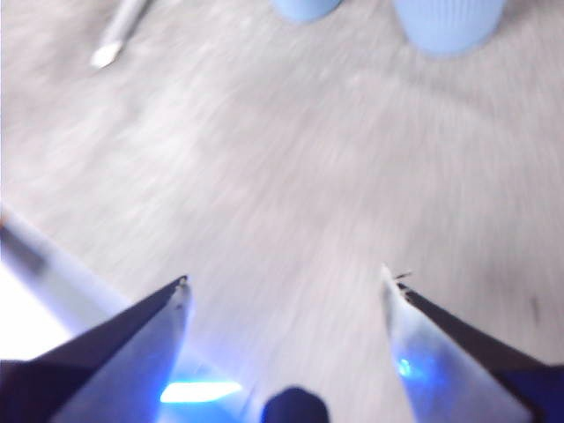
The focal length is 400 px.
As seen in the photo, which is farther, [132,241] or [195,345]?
[132,241]

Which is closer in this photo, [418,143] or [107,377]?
[107,377]

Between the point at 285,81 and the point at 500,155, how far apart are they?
0.152 meters

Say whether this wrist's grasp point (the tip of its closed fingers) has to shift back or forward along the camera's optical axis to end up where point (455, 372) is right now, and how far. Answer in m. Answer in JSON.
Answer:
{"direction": "back", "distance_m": 0.046}

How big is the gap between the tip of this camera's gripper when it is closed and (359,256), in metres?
0.110

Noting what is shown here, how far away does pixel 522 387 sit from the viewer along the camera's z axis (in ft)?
0.222

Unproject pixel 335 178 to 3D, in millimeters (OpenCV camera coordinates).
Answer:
(30, -20, 254)

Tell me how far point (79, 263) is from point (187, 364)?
0.424 feet

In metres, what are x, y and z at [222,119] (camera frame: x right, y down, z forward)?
(-0.050, -0.069, 0.302)

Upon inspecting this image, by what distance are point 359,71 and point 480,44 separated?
0.074 m

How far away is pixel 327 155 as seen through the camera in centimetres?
26.1

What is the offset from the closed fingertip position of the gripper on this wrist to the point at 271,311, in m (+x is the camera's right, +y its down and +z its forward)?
(-0.011, 0.037, 0.113)

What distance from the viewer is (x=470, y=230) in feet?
0.710

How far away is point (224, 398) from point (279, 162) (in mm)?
154

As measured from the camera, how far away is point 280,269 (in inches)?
9.91

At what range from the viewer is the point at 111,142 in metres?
0.340

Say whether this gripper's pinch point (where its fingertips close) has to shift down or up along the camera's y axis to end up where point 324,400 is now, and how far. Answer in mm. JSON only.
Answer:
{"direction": "down", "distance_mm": 79}

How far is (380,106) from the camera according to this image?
0.839ft

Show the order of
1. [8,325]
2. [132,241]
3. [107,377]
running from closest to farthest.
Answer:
[107,377] < [132,241] < [8,325]

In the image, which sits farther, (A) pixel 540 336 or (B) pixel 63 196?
(B) pixel 63 196

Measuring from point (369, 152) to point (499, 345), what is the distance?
0.174m

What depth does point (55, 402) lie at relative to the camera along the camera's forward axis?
6.3 centimetres

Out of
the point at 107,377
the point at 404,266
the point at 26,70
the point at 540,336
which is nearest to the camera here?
the point at 107,377

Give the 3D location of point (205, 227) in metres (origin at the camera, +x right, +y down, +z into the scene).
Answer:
(-0.059, 0.012, 0.281)

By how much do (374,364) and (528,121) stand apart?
0.518 ft

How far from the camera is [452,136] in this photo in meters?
0.233

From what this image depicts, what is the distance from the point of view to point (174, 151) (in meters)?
0.311
